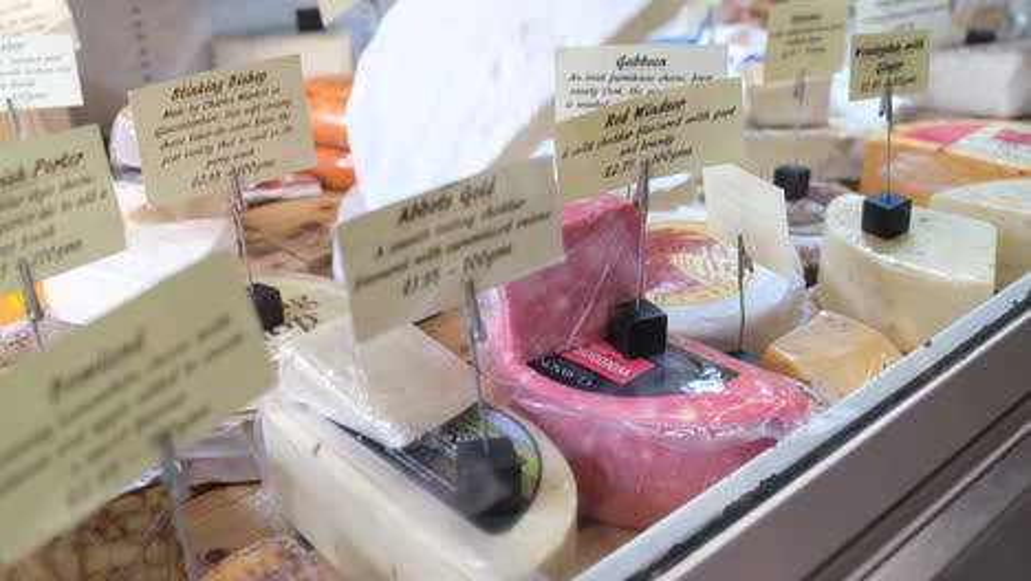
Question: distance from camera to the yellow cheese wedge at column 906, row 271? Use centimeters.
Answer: 76.8cm or so.

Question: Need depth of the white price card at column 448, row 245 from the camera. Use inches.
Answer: It's 21.0in away.

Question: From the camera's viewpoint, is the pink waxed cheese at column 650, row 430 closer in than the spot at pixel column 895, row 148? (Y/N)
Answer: Y.

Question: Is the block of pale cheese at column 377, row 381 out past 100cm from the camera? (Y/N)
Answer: N.

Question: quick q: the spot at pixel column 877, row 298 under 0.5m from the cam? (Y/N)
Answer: N.

